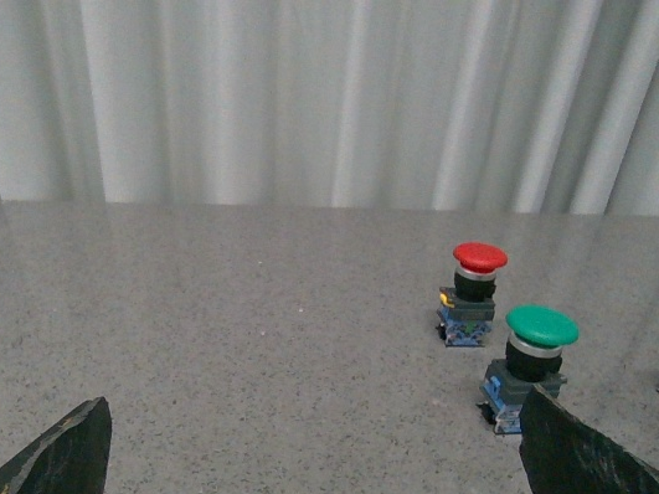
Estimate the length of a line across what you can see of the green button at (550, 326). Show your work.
Real size ≈ 3.7 cm
Edge pixels: (509, 326), (576, 326)
Size in the image = 576 − 509 = 67 px
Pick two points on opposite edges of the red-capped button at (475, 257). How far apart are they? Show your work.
Real size ≈ 3.6 cm
Edge pixels: (453, 253), (505, 263)
Size in the image = √((505 − 453)² + (263 − 253)²) = 53 px
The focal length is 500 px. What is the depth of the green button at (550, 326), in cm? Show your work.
Depth = focal length × real size / size in the image = 500 × 3.7 / 67 = 27.6 cm
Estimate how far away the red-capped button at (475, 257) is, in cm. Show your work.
Depth = focal length × real size / size in the image = 500 × 3.6 / 53 = 34.0 cm
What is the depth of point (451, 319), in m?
0.380
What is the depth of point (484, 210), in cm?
69.7
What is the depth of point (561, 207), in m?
0.693
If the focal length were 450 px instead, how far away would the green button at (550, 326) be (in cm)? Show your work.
Depth = focal length × real size / size in the image = 450 × 3.7 / 67 = 24.9 cm
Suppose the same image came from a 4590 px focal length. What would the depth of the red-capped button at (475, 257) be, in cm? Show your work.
Depth = focal length × real size / size in the image = 4590 × 3.6 / 53 = 311.8 cm
